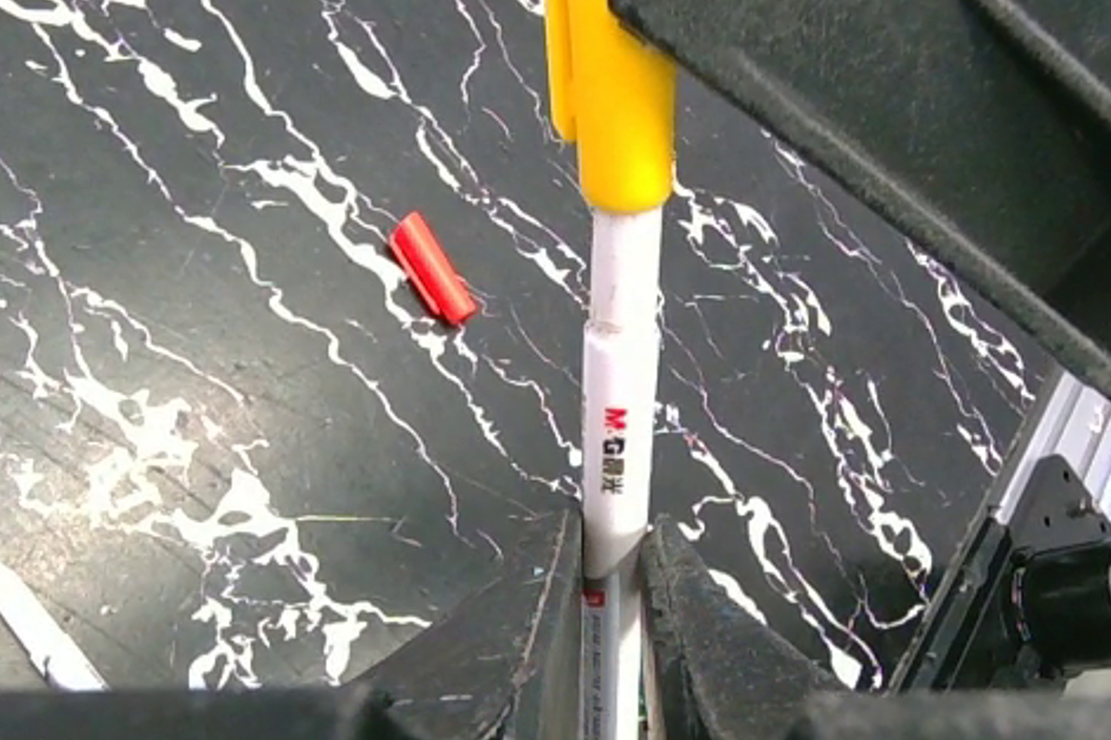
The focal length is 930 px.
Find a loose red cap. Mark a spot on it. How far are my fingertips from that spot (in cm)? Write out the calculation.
Where the fingertips would meet: pixel (610, 537), depth: about 14.9 cm
Loose red cap: pixel (433, 270), depth: about 33.2 cm
Forward = object depth - fingertip depth = 33.2 - 14.9 = 18.3 cm
Right of the fingertips: about -6.5 cm
Down from the fingertips: about -7.2 cm
Distance = sqrt(forward^2 + right^2 + down^2) = sqrt(18.3^2 + (-6.5)^2 + (-7.2)^2) = 20.7 cm
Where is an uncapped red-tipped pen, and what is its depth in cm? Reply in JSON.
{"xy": [22, 618], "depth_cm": 23.7}
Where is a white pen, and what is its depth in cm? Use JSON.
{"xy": [615, 405], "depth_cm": 12.5}
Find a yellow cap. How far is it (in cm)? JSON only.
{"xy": [606, 62], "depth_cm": 9.7}
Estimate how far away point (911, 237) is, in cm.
10.7
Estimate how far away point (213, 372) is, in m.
0.288
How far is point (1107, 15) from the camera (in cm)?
10.3
